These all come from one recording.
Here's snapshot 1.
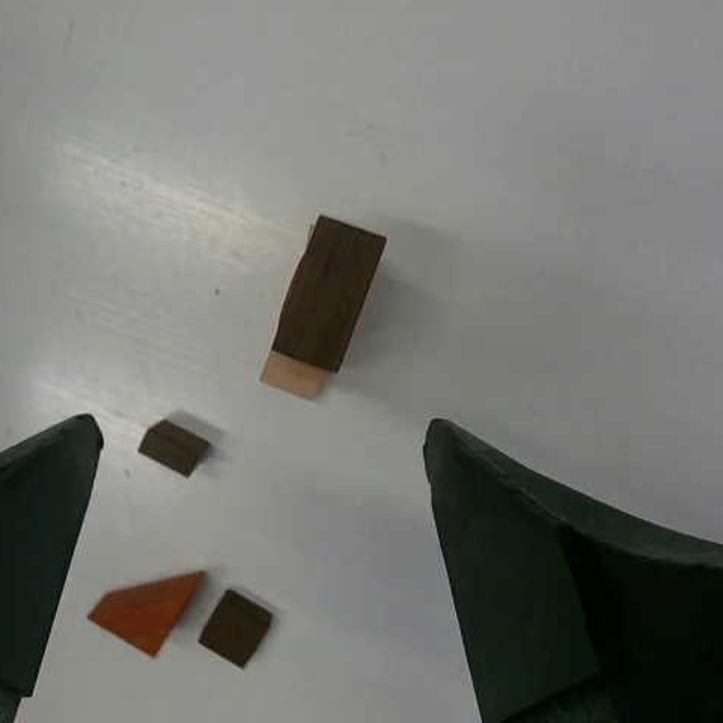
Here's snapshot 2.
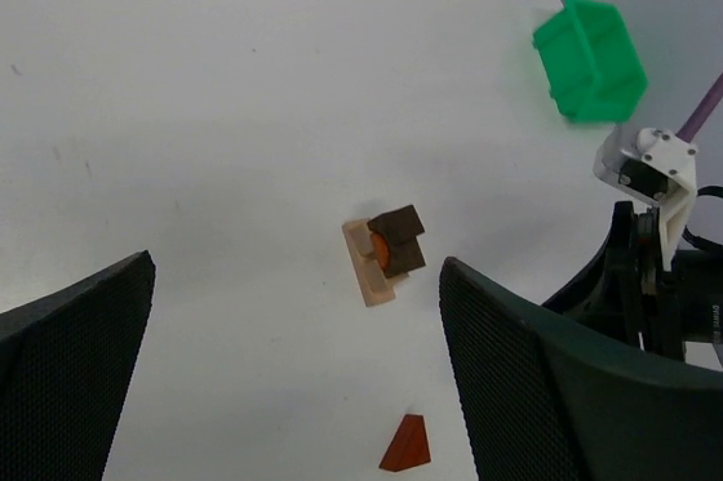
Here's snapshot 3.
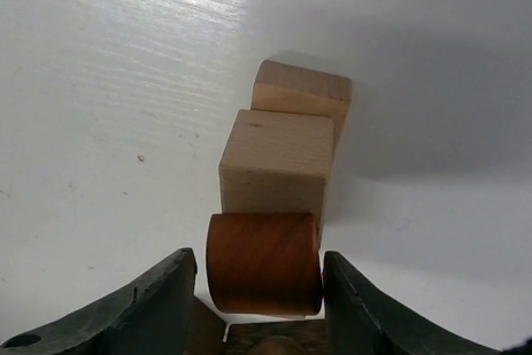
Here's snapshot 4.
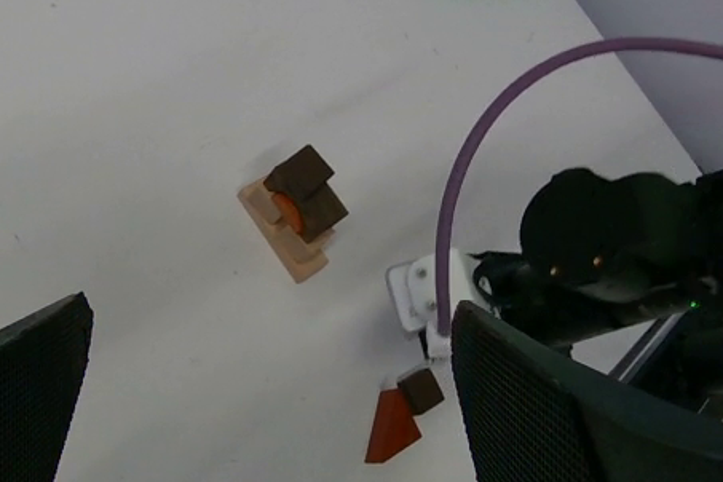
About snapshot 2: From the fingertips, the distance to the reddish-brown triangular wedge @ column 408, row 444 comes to 39.4 cm.
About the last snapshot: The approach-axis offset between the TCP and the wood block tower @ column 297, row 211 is 22.8 cm.
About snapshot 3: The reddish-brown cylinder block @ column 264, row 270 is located 2.5 cm from the end effector's fingertips.
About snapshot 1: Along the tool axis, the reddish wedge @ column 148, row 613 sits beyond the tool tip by 1.1 cm.
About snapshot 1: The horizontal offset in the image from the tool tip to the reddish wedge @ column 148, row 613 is 6.3 cm to the left.
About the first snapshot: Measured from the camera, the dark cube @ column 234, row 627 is 31.6 cm away.
